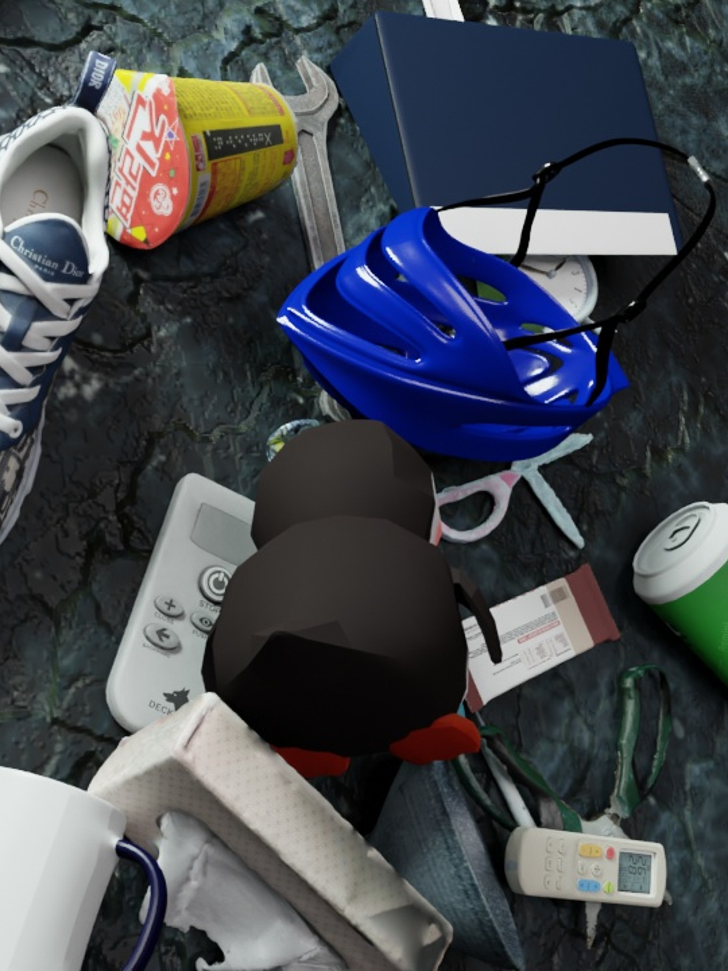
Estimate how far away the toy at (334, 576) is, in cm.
65.1
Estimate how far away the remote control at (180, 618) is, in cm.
69.1
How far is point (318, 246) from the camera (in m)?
0.816
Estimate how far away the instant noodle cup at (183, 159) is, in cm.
74.5
